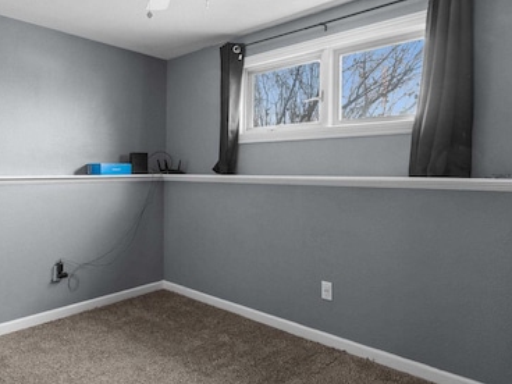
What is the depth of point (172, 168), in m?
3.839
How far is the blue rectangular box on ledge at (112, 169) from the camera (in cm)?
332.4
